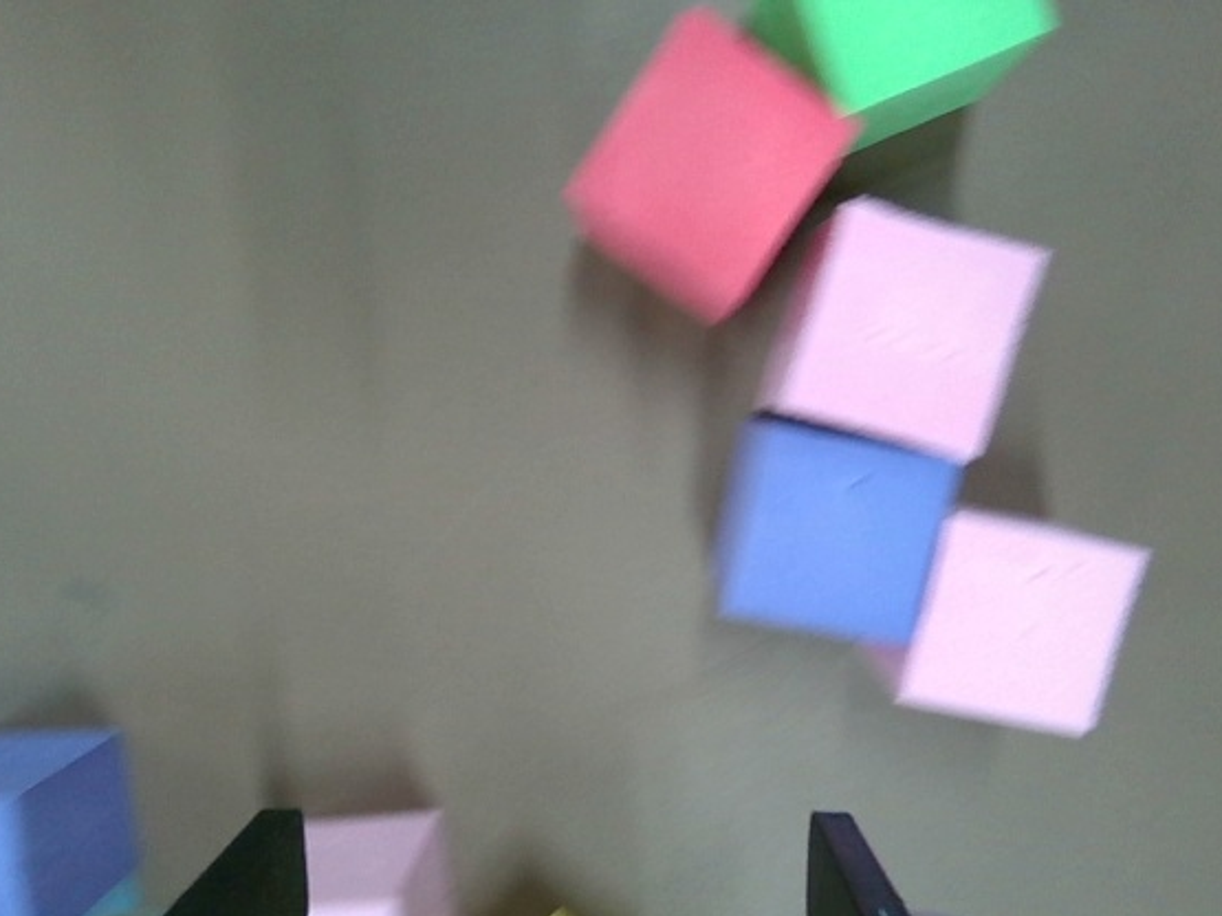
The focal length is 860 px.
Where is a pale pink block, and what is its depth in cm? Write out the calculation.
Position in the image: (1027, 606)
Edges: (979, 719), (1029, 523)
Size in pixels = √((1029 − 979)² + (719 − 523)²) = 202 px
True size ≈ 6.3 cm
Depth = focal length × true size ÷ size in pixels = 860 × 6.3 ÷ 202 = 26.8 cm
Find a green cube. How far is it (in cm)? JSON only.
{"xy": [899, 64], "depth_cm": 23.8}
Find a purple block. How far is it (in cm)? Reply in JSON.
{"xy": [18, 837], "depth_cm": 28.9}
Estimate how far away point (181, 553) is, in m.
0.33
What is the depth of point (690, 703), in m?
0.33
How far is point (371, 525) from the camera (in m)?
0.33
